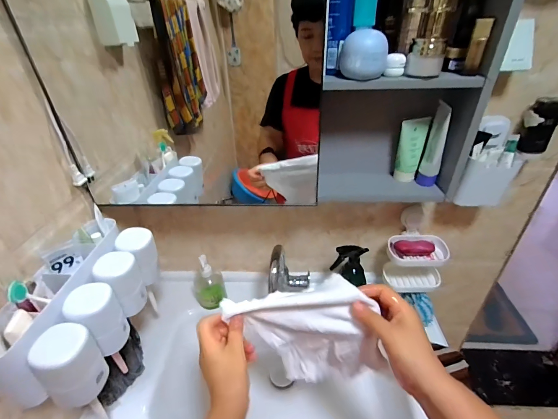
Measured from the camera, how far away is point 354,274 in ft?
2.405

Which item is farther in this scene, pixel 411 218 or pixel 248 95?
pixel 248 95

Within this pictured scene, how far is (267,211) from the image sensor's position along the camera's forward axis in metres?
0.765

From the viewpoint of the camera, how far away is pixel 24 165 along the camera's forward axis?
457 mm

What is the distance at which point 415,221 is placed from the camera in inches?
28.32

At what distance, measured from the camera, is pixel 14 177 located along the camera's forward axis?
44.4cm

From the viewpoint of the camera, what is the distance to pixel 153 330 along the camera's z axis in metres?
0.729

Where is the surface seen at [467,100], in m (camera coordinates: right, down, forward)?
(0.310, -0.179, 0.482)

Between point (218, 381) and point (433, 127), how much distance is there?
0.569m

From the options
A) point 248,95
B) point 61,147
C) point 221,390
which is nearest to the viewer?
point 221,390

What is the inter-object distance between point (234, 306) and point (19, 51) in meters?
0.500

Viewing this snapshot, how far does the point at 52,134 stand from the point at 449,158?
712 mm

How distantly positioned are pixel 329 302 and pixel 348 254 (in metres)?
0.325

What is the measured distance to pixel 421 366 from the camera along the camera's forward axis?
13.31 inches

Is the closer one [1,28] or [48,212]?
[1,28]

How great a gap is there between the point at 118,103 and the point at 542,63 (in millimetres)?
855

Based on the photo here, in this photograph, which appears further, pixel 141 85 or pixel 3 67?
pixel 141 85

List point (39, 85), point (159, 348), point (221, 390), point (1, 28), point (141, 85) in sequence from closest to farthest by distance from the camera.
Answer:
point (221, 390) → point (1, 28) → point (39, 85) → point (159, 348) → point (141, 85)

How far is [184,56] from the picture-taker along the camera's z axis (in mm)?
878

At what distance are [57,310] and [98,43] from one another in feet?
1.733

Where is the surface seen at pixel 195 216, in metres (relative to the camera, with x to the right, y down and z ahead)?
(-0.222, 0.020, 0.782)

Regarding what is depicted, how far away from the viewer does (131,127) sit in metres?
0.745

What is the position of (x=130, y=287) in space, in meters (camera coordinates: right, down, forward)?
(-0.265, 0.139, 0.524)
